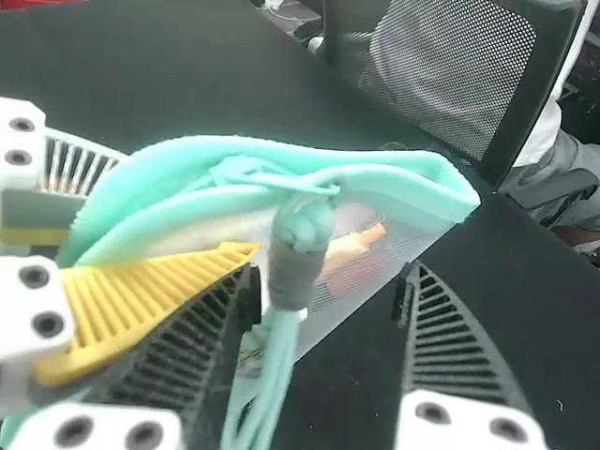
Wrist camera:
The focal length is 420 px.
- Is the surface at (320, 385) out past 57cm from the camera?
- nope
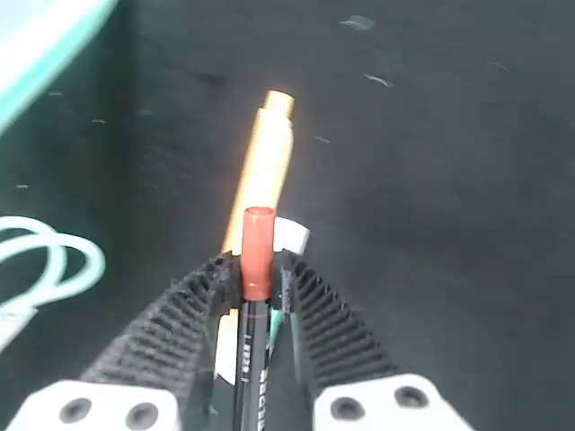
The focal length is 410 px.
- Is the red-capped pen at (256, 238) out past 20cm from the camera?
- nope
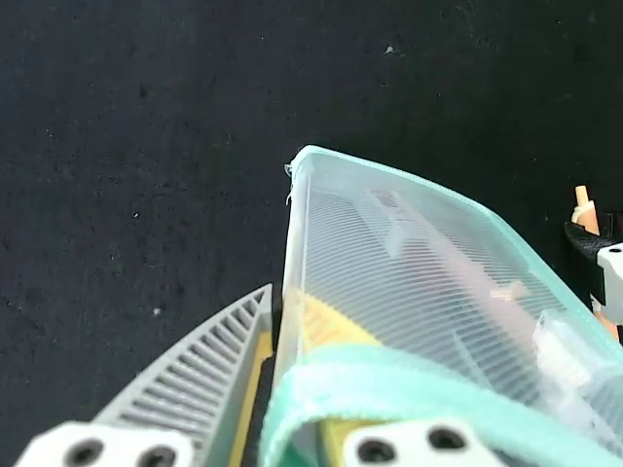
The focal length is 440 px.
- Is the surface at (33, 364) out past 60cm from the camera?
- nope
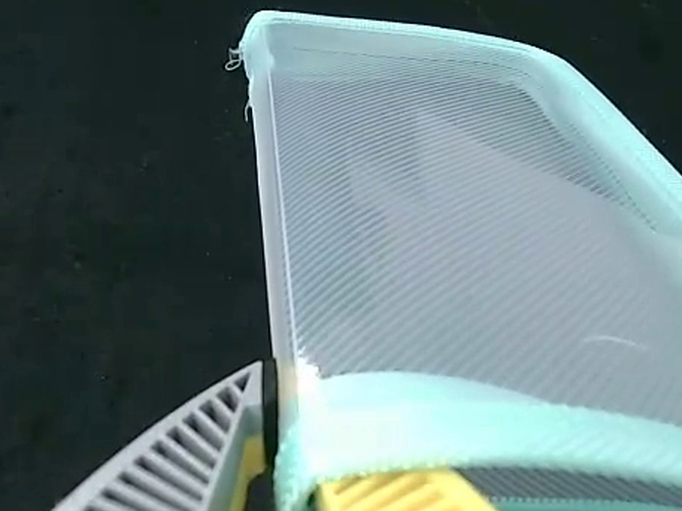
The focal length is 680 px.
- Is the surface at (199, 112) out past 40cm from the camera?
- nope
